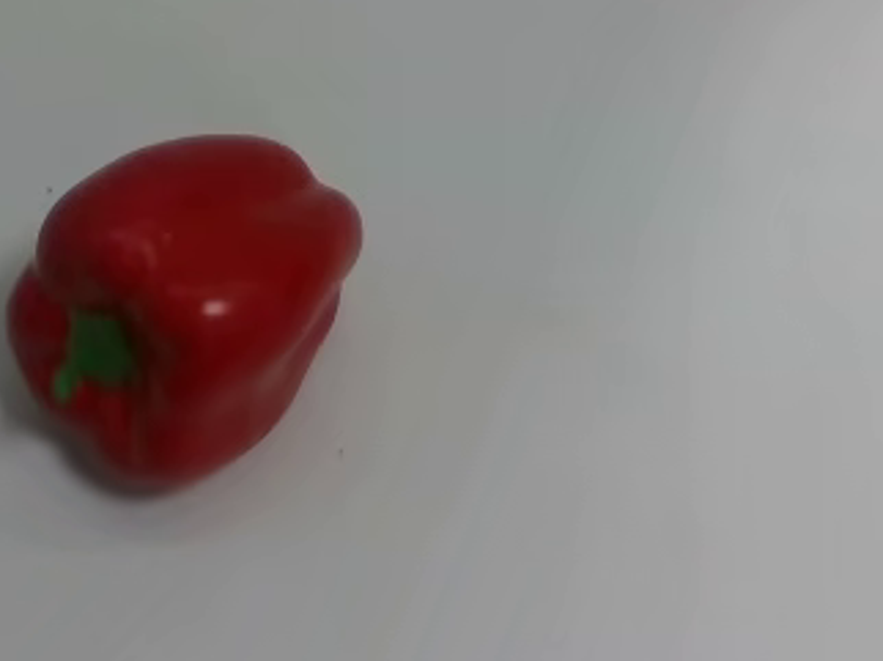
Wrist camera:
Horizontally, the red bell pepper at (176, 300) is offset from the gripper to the left.
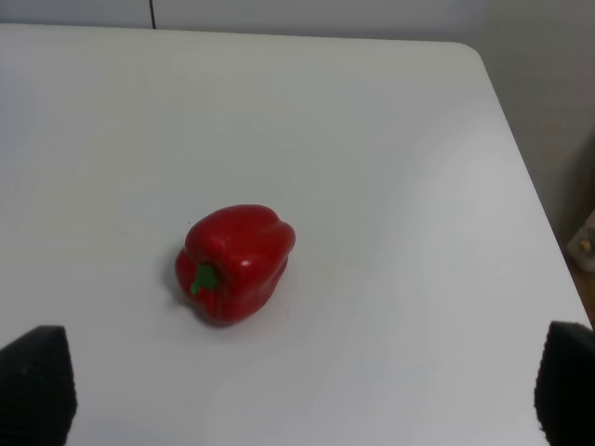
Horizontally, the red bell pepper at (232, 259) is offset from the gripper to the left.
